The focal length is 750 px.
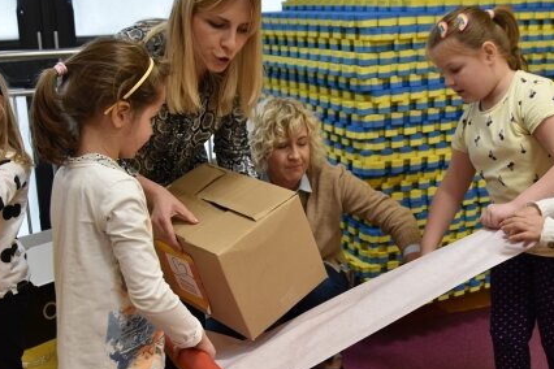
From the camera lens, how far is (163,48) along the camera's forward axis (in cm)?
186

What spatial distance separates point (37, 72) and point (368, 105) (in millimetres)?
1919

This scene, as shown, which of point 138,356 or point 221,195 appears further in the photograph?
point 221,195

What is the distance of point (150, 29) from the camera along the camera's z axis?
6.30 feet

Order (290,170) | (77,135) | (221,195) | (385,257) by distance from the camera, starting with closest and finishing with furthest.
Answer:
(77,135)
(221,195)
(290,170)
(385,257)

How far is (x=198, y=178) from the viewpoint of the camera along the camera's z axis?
6.51ft

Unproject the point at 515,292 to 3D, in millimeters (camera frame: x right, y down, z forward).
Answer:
(676, 307, 2072)

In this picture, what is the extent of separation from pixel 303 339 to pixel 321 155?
101 centimetres

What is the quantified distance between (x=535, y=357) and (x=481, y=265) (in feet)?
4.29

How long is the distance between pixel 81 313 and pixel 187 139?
2.30ft

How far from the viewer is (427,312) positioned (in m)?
3.27

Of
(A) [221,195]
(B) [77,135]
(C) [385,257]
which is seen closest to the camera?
(B) [77,135]

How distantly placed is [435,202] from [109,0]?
104 inches

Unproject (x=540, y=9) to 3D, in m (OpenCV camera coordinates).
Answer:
(1.10, -0.73, 3.12)

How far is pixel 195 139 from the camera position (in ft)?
6.76

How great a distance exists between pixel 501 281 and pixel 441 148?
0.96 metres

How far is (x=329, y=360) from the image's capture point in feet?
8.35

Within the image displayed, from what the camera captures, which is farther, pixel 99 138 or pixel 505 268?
pixel 505 268

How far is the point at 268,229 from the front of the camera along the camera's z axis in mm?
1679

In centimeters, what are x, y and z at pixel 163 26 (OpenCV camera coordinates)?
(-28, -39, 188)

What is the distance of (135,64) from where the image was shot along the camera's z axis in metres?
1.49

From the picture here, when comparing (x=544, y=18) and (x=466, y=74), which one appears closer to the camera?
(x=466, y=74)

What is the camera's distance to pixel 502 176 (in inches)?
77.4
